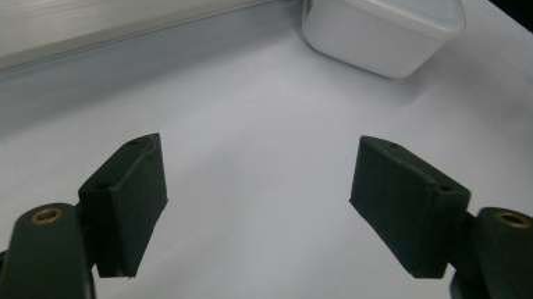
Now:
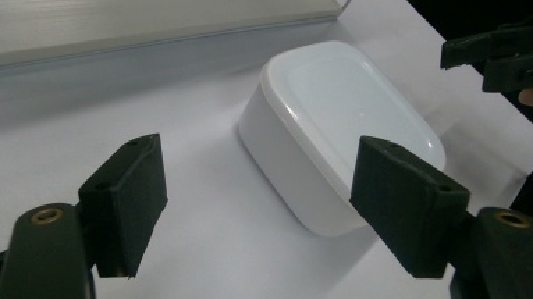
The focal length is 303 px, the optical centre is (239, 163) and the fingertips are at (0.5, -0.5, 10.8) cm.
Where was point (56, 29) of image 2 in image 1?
[46, 28]
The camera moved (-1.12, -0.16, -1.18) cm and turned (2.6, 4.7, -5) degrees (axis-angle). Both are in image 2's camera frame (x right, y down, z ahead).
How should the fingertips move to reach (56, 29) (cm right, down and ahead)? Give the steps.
In image 1: (46, 28)
Lens distortion: small
Without the rotation = (46, 28) rotated by (-2.6, -4.7, 5) degrees = (26, 19)
Disparity in x = 26 − 56 = -30 px
Pixels from centre = 26 − 239 = -213 px
Depth = (focal length × move right − pixels from centre × move ahead) ÷ disparity = (303 × (-1.12) − (-213) × (-1.18)) ÷ (-30) = (-339.36 − 251.34) ÷ (-30) = -590.7 ÷ (-30) = 19.7 cm
Right of the camera = (x − centre x) × depth ÷ focal length = (56 − 239) × 19.7 ÷ 303 = -11.9 cm
Down from the camera = (y − centre y) × depth ÷ focal length = (29 − 163) × 19.7 ÷ 303 = -8.7 cm
From the fingertips = (right, down, depth) − fingertips = (-11.9, -8.7, 19.7) − (0.5, -0.5, 10.8) = (-12.4, -8.2, 8.9) cm
Between the fingers? no
